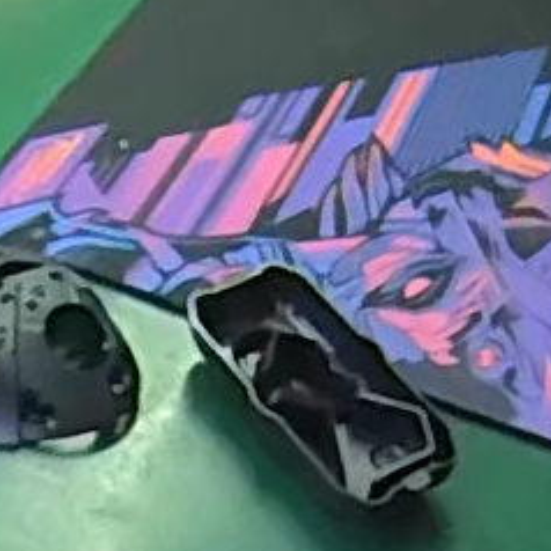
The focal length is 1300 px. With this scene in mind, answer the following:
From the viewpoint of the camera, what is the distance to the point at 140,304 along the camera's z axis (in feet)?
1.668

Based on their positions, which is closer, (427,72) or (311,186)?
(311,186)

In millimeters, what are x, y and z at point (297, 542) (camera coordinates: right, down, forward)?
(8, 94, 453)

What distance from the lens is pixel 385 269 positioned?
0.543m

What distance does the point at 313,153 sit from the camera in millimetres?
589

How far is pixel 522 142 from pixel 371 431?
20.4 centimetres

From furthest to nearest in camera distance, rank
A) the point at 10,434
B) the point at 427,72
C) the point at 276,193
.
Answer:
1. the point at 427,72
2. the point at 276,193
3. the point at 10,434

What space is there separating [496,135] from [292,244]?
0.128m

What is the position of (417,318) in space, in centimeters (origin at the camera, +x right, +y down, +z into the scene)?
(5.8, 1.7, 52.5)

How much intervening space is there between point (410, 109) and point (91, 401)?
236mm

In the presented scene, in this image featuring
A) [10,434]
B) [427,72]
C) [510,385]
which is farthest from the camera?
[427,72]

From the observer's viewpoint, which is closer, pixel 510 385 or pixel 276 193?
pixel 510 385

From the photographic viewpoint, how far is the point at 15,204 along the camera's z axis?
1.794 ft

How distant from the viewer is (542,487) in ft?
1.546

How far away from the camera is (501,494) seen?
465 millimetres

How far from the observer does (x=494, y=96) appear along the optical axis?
63.4 centimetres

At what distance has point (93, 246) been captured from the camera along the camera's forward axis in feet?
1.747

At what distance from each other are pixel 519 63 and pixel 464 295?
172mm

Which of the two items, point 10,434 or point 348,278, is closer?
point 10,434

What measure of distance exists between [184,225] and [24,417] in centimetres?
12.5

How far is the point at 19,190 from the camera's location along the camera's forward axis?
0.552m

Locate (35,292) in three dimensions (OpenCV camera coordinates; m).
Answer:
(-0.085, 0.006, 0.463)
